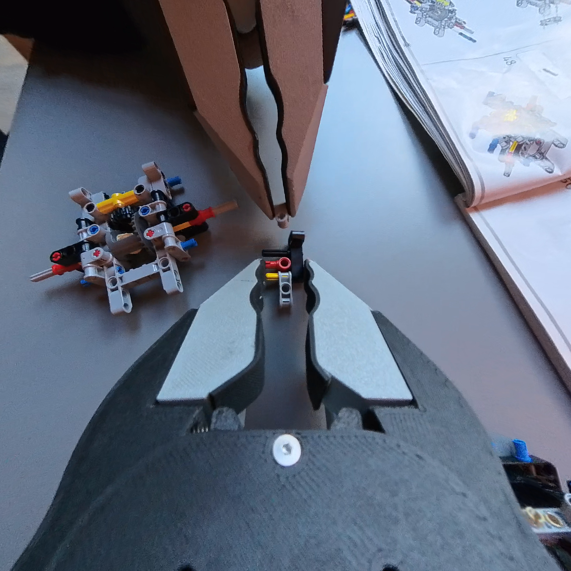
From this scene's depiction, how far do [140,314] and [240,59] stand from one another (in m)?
0.15

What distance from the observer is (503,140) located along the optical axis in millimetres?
155

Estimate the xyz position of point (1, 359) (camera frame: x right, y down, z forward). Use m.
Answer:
(-0.176, 0.046, 0.149)

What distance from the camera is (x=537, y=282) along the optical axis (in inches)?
5.62

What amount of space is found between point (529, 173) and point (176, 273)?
226mm

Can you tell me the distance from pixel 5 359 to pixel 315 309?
0.20 m

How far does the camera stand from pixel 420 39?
0.629 ft

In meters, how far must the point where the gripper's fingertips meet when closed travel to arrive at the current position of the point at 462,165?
0.13

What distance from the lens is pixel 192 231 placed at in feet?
0.52

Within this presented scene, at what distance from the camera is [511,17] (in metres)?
0.20

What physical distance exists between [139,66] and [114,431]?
0.931 feet

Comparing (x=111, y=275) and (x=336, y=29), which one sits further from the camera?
(x=111, y=275)

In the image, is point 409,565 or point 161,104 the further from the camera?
point 161,104

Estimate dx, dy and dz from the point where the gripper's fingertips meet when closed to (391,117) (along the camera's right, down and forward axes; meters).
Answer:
(0.082, -0.115, 0.031)

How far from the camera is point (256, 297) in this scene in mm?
107

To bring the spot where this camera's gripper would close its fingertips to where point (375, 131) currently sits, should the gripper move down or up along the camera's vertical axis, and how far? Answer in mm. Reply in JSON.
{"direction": "up", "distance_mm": 102}

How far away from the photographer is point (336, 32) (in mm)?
100

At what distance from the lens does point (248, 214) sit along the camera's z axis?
0.551 ft

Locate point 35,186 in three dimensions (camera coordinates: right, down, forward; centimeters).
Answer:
(-18.8, -7.5, 18.0)

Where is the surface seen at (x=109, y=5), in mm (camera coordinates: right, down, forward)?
(-135, -214, 183)

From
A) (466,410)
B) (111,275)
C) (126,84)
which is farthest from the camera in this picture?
(126,84)

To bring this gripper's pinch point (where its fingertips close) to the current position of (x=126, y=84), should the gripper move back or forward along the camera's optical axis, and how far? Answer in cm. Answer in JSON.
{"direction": "forward", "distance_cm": 5.0}

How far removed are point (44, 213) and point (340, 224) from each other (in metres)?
0.21

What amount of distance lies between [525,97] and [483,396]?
0.663 ft

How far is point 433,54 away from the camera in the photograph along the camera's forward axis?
0.18 meters

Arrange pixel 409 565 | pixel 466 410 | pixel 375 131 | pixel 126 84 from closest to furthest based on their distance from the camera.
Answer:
pixel 409 565
pixel 466 410
pixel 375 131
pixel 126 84

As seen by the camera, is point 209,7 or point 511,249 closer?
point 209,7
